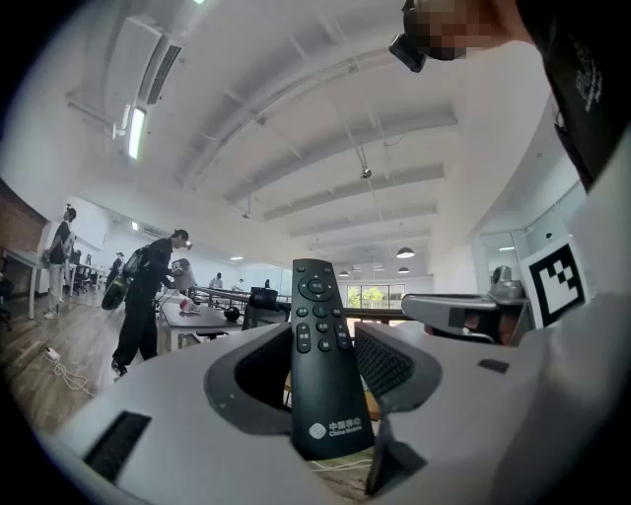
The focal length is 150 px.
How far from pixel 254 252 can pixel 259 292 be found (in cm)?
380.2

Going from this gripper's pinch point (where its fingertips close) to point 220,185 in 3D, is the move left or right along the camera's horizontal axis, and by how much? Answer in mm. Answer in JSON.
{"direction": "left", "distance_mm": 2560}

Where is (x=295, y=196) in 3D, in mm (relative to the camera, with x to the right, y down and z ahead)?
(-631, -1562, 4097)

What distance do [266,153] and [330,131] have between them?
4.312 ft

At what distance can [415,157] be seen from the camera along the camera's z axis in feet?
8.02

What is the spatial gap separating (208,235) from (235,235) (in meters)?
0.82

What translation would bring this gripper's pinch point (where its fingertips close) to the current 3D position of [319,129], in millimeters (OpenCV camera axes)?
(36, -2136, 2023)

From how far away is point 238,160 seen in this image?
2642 mm

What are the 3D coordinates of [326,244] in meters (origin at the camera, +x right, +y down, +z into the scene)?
(0.416, -0.310, 6.485)

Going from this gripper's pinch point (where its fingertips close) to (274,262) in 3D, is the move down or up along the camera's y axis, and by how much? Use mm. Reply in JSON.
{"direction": "down", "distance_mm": 372}

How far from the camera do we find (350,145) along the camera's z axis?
228.9 cm

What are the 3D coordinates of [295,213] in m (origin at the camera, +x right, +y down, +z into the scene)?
(-0.729, -1.248, 4.809)

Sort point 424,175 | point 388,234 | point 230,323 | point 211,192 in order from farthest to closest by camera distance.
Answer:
1. point 388,234
2. point 211,192
3. point 424,175
4. point 230,323

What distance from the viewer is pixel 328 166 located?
2976mm

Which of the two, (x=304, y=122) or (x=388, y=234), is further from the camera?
(x=388, y=234)

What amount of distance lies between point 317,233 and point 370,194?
2.46m

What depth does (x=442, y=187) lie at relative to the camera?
3.02 metres

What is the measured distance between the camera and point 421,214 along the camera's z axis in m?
3.98

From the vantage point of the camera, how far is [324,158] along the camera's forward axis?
2.53 m

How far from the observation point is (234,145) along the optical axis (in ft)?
7.44

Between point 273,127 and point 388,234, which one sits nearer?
point 273,127

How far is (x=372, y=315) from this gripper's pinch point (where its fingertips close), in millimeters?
1059

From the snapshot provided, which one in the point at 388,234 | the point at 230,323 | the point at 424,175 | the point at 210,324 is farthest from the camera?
the point at 388,234

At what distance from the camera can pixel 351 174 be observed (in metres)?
3.17

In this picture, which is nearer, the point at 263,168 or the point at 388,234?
the point at 263,168

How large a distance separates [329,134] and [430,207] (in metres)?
3.76

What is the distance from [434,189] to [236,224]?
5.78 metres
